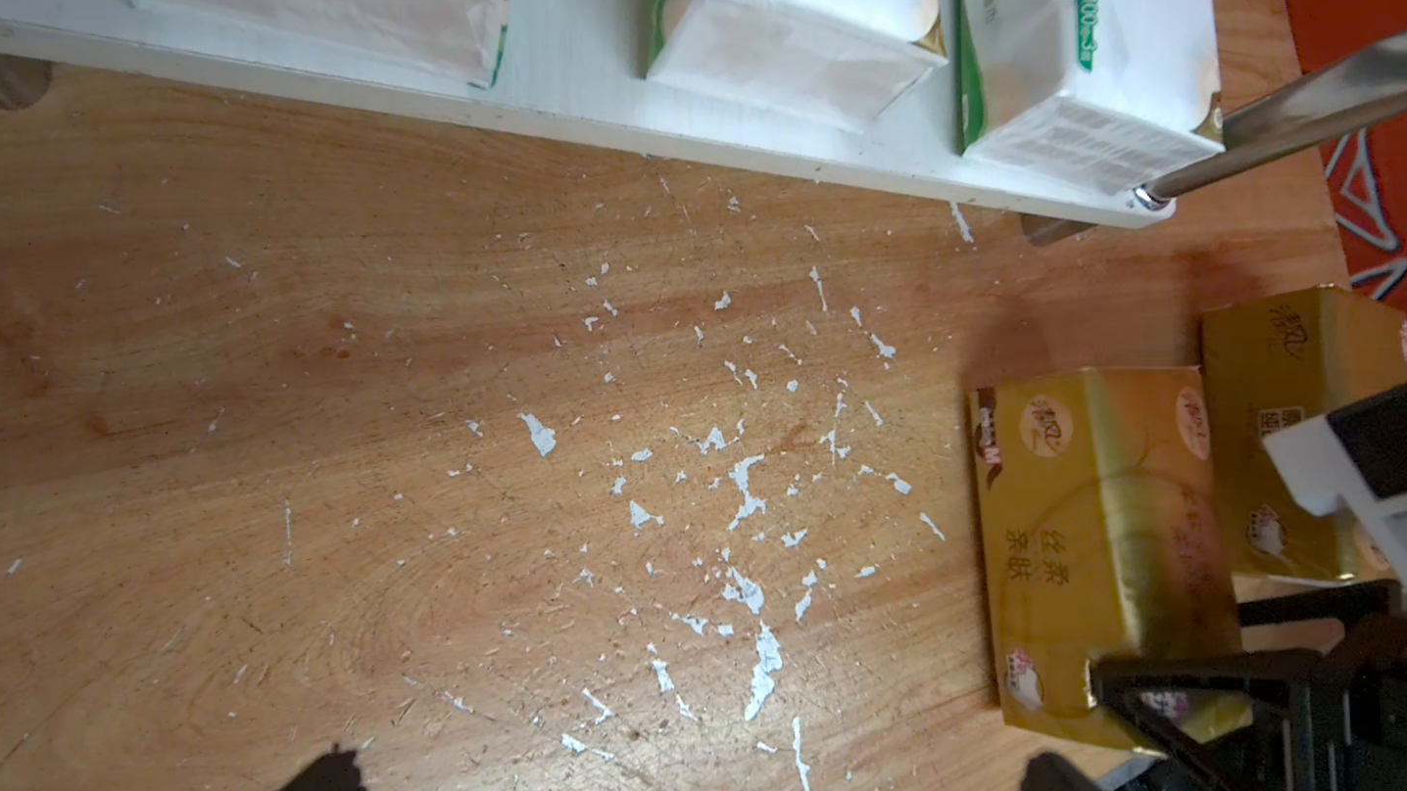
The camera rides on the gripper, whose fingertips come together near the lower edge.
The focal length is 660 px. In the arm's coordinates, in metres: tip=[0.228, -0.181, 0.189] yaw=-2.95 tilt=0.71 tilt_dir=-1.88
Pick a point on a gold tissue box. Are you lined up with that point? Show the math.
Gold tissue box: pixel (1095, 536)
Spot straight below the gripper: (508, 615)
Error right in the image ~ 0.239 m
Error up in the image ~ 0.025 m
Image right, in the arm's axes = (cos(yaw), sin(yaw)) = (cos(-2.95), sin(-2.95)) = (-0.982, -0.190)
Image up, in the arm's axes = (-sin(yaw), cos(yaw)) = (0.190, -0.982)
Move = error right * image right + error up * image up = 0.239 * (-0.982, -0.190) + 0.025 * (0.190, -0.982) = (-0.230, -0.070) m
Goal = tip + move = (0.228, -0.181) + (-0.230, -0.070) = (-0.002, -0.251) m
Length of the move = sqrt((-0.230)**2 + (-0.070)**2) = 0.240 m
Lined up (within 0.02 m)? 0.240 >= 0.02, so no
